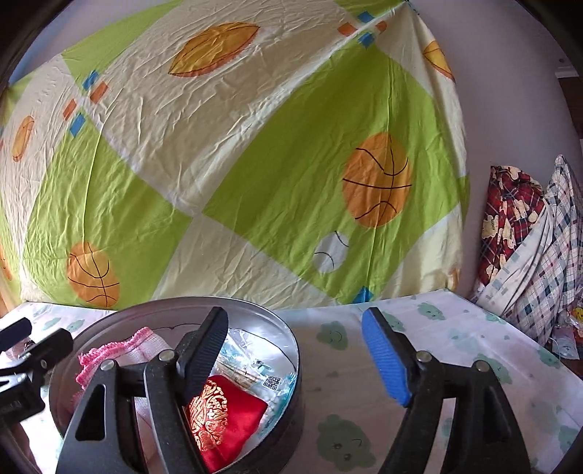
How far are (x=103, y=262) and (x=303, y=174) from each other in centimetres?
38.5

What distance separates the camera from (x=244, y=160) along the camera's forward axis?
0.302 meters

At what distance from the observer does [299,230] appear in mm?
359

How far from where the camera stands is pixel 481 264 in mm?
424

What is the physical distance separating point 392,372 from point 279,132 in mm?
325

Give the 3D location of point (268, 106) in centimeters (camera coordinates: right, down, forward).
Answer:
(-3.8, -21.5, 28.1)

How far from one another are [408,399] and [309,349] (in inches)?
9.26

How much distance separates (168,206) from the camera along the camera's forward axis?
0.297 metres

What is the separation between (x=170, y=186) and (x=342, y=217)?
275mm

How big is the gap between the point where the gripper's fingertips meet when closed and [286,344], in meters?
0.122

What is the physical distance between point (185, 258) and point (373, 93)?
435 millimetres

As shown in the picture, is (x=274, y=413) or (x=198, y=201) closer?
(x=274, y=413)

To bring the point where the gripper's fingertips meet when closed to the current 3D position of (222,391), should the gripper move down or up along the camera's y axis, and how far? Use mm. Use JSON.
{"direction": "down", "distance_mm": 67}

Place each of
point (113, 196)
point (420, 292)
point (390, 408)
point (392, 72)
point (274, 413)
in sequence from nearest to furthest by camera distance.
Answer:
point (274, 413) → point (390, 408) → point (113, 196) → point (392, 72) → point (420, 292)

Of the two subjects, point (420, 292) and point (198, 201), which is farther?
point (420, 292)

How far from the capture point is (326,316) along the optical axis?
0.354 meters

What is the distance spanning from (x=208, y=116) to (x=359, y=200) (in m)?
0.273

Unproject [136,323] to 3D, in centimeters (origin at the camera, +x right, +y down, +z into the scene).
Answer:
(-22.6, 10.4, 24.9)

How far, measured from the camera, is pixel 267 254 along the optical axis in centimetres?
36.4

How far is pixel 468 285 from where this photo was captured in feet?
1.484

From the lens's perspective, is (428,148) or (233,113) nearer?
(233,113)

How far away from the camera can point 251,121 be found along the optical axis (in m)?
0.284

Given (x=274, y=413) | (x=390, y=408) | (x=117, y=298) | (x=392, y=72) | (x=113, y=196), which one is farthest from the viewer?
(x=117, y=298)

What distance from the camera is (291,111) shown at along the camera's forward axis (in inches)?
11.43

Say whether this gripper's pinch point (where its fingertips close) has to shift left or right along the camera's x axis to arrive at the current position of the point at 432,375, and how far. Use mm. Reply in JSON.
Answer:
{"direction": "right", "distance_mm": 47}

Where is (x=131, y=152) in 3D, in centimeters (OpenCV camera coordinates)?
(-25.3, -15.3, 25.6)

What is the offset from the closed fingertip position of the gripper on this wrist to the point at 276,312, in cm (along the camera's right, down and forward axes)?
(-3.2, 7.0, 24.7)
